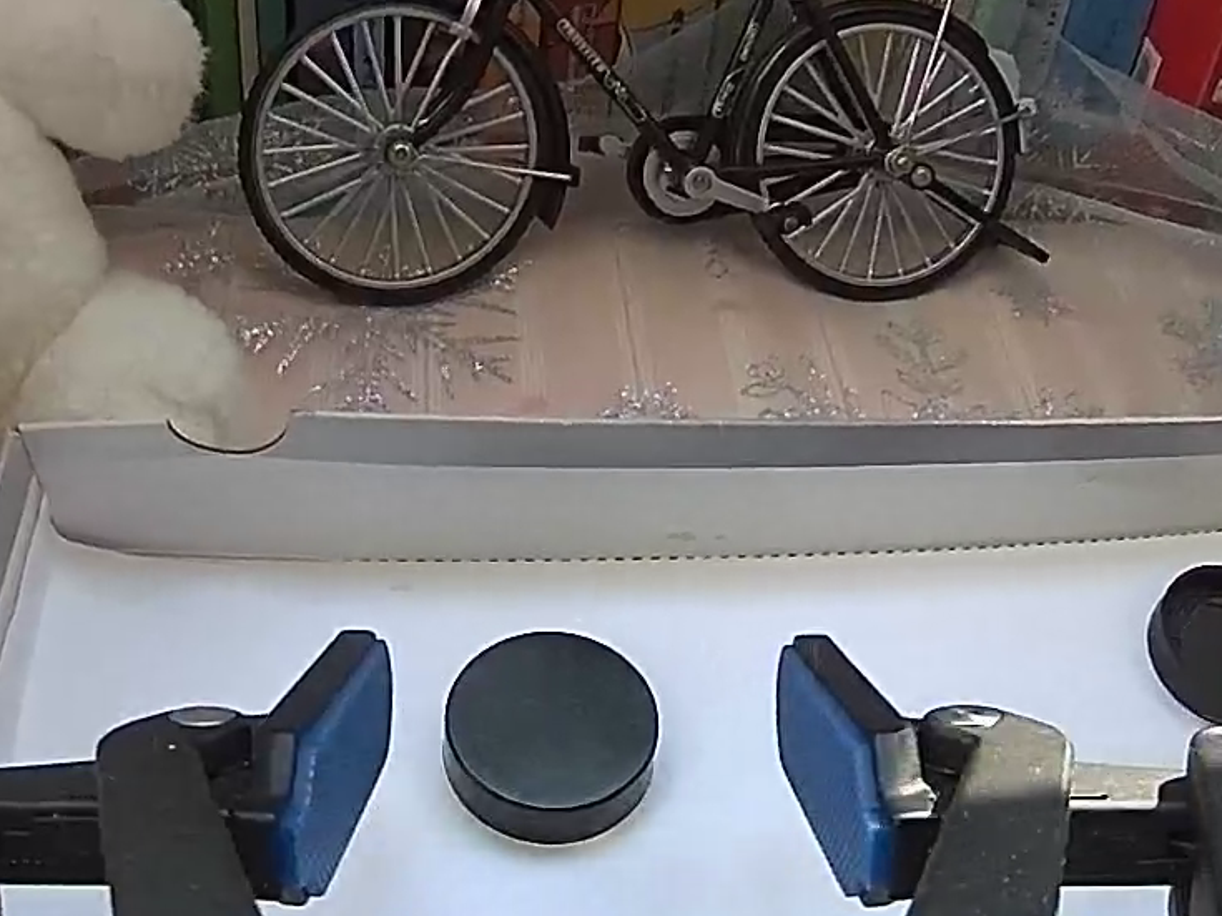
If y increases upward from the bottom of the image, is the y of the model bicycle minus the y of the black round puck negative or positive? positive
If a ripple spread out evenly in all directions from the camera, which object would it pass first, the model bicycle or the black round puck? the black round puck
